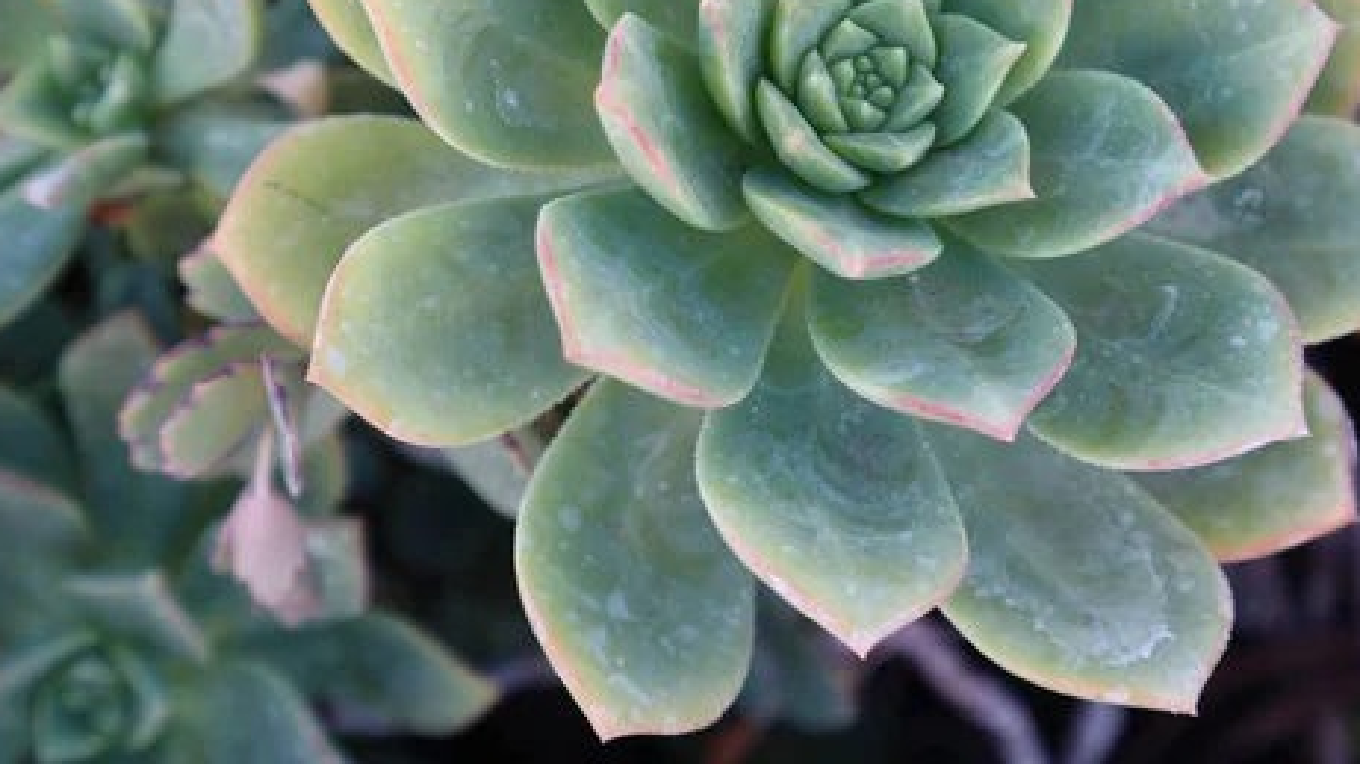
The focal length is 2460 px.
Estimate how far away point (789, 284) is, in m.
0.345
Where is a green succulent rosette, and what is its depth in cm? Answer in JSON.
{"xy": [848, 175], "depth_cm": 32.8}
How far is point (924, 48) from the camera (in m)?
0.334
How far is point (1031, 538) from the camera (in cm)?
33.5
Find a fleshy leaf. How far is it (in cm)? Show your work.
Location: (830, 497)
Opposite edges: (756, 384), (913, 617)
Size in the image = √((913 − 756)² + (617 − 384)²) = 281 px
True size ≈ 3.6 cm
Distance = focal length × true size / size in the image = 2460 × 3.6 / 281 = 31.5 cm
